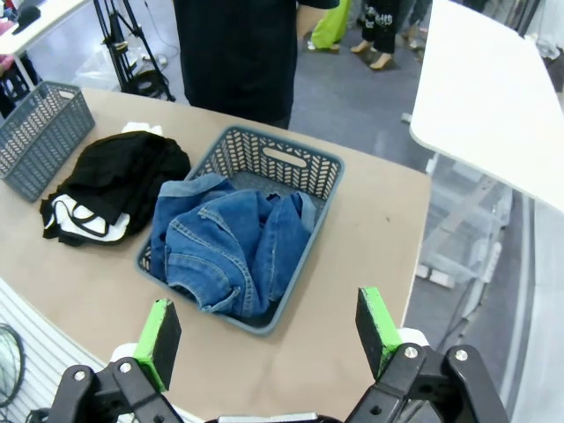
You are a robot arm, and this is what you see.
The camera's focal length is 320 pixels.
Camera-to-point at (237,160) range? It's about 61.4 centimeters away.
Camera-to-point at (509,233) range? It's about 154.6 centimeters away.
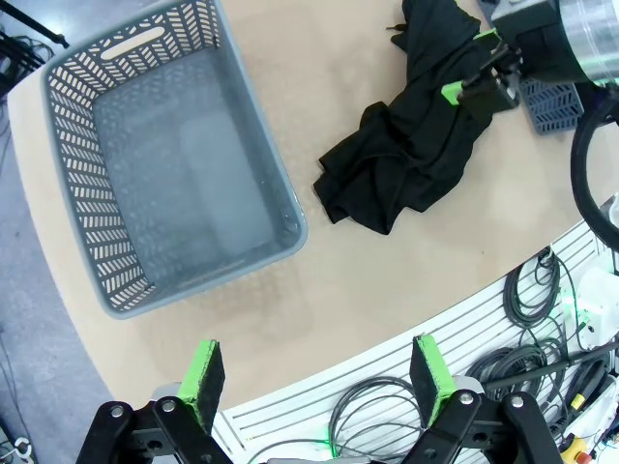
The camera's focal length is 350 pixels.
Camera-to-point at (344,343) range? It's about 46.4 centimeters away.
Camera-to-point at (450,119) range? It's about 40.1 centimeters away.
